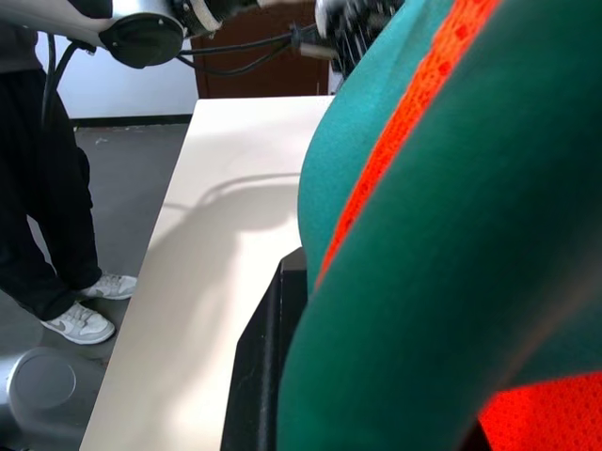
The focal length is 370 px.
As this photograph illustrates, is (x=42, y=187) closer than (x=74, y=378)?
No

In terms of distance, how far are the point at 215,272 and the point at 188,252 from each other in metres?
0.044

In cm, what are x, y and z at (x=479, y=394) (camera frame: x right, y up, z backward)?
(2.8, -2.6, -5.7)

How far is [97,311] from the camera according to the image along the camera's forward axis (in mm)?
1197

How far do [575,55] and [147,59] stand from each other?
0.381 metres

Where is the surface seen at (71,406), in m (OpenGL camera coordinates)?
(-0.218, -0.176, -0.355)

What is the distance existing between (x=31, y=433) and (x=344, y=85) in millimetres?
408

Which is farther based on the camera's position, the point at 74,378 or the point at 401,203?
the point at 74,378

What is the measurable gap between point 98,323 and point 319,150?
123.7 cm

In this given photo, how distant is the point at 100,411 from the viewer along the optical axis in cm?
24.6

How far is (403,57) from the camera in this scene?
6.7 cm

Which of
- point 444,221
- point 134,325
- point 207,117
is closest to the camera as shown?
point 444,221

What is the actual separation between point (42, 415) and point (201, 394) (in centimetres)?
19.4

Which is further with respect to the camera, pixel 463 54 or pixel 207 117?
pixel 207 117

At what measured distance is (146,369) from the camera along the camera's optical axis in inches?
10.64

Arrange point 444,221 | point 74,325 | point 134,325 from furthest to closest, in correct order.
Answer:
point 74,325
point 134,325
point 444,221

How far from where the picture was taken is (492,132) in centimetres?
4.8

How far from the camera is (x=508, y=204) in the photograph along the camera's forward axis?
0.158 ft

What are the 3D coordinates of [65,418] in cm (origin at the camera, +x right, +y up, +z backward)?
(-21.8, -18.4, -34.7)

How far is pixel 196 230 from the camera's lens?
1.317ft

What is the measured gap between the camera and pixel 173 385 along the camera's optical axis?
261 mm

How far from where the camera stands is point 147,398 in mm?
254

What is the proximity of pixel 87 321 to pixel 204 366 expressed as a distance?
39.93 inches
